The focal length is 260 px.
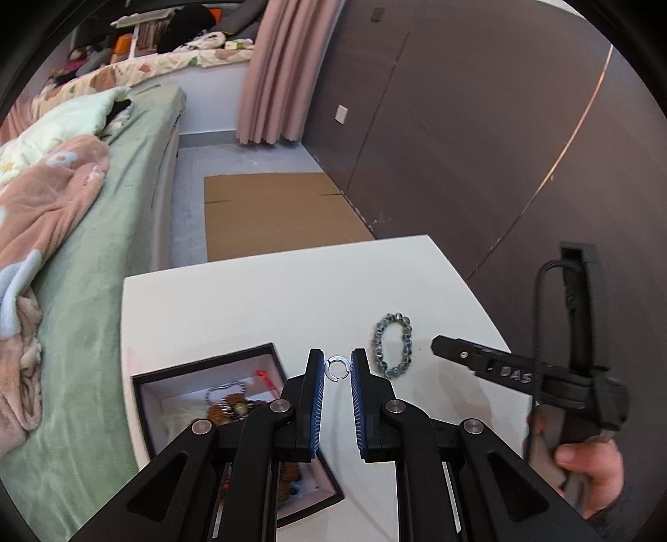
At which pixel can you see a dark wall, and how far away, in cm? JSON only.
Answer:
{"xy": [480, 125], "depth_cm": 54.3}

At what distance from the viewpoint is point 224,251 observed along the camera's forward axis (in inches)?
33.43

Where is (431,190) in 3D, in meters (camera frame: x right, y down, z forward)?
(0.323, -0.336, 0.778)

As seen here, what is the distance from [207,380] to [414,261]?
0.999 feet

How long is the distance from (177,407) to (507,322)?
76.8 centimetres

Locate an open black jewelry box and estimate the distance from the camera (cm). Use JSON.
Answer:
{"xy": [200, 396], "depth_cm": 17.5}

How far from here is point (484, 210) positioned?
623 mm

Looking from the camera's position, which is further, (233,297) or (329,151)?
(329,151)

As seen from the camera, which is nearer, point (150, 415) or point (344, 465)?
point (150, 415)

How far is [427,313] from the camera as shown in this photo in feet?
0.998

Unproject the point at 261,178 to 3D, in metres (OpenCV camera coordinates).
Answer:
(-0.381, -0.574, 1.191)

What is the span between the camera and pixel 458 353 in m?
0.190

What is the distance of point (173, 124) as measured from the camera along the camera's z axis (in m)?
0.714

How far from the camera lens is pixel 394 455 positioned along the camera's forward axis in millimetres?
61

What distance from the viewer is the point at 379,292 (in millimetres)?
304

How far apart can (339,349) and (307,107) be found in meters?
1.593

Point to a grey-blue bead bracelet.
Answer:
(392, 346)

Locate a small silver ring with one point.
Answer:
(337, 368)

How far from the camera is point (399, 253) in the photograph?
359 millimetres

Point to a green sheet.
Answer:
(84,292)

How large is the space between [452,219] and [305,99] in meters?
1.180

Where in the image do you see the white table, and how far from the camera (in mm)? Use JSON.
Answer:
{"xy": [259, 300], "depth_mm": 252}
